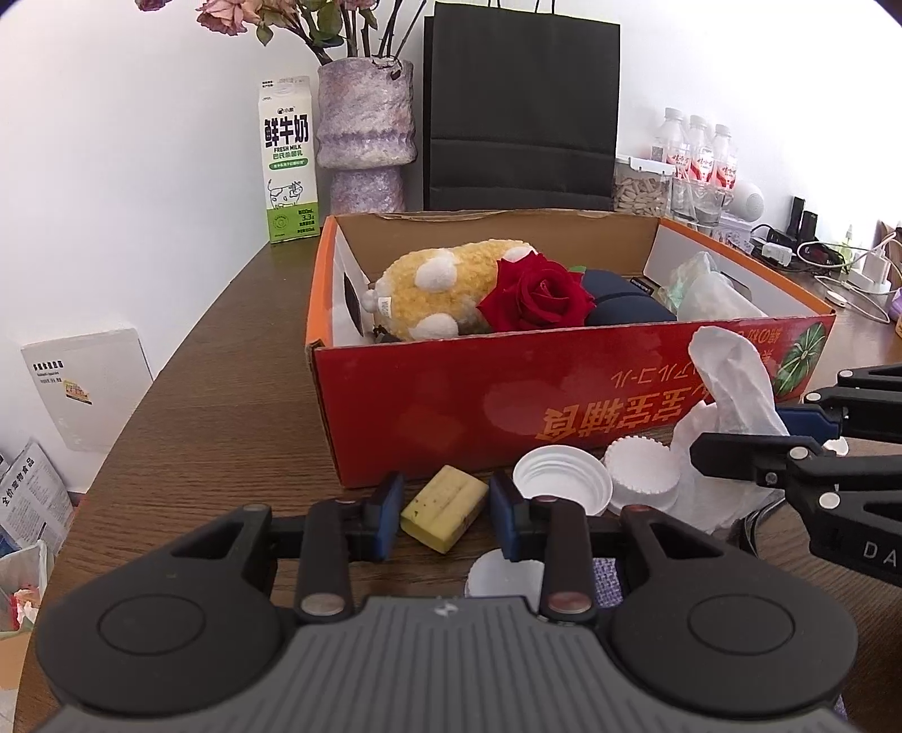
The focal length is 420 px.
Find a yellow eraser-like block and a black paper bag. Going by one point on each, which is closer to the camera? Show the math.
Yellow eraser-like block: at (445, 508), depth: about 14.8 cm
Black paper bag: at (521, 107), depth: about 45.6 cm
Compare the depths: 14.8 < 45.6
Closer: yellow eraser-like block
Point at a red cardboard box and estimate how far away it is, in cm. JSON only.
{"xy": [451, 395], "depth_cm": 15.5}
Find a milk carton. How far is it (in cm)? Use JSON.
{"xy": [286, 164], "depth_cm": 47.2}
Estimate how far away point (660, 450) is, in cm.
17.4
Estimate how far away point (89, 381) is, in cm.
69.6
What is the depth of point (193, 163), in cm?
52.2
